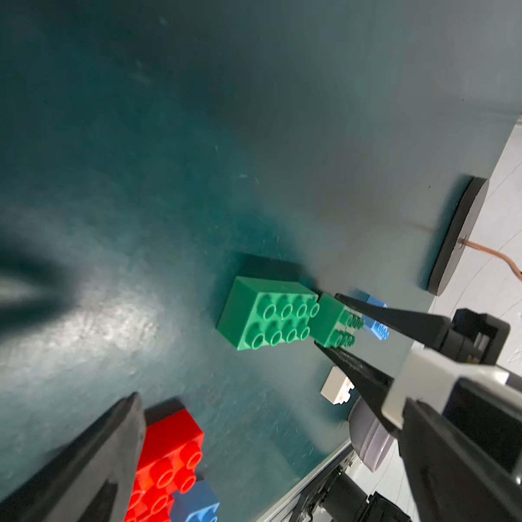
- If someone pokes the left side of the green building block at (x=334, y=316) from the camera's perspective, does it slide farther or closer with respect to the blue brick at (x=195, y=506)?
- Farther
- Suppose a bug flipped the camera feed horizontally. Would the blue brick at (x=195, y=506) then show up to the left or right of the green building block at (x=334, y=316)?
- Right
